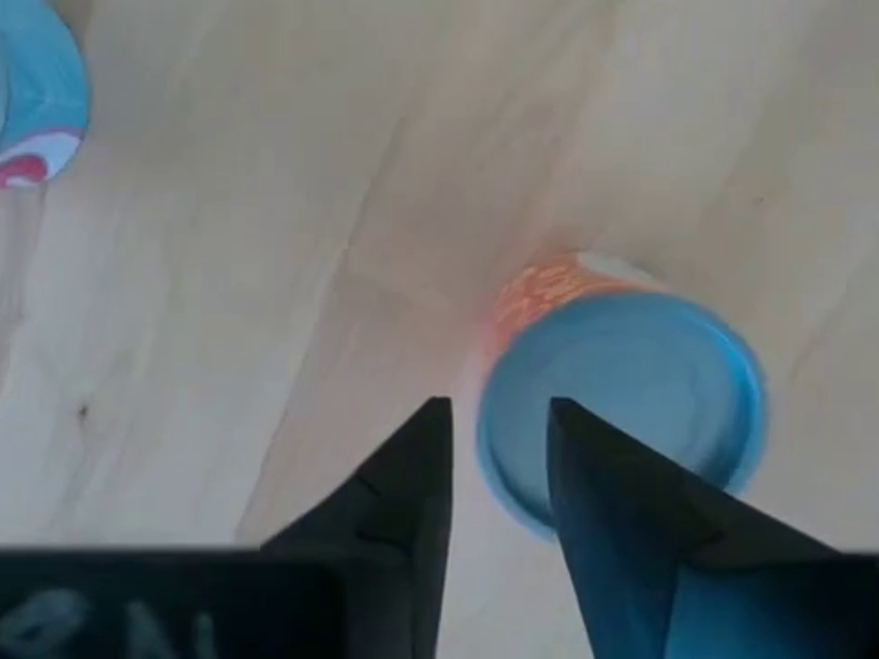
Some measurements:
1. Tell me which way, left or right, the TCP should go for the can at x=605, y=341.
Right.
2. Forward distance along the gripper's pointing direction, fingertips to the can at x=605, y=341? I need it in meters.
Around 0.028 m.
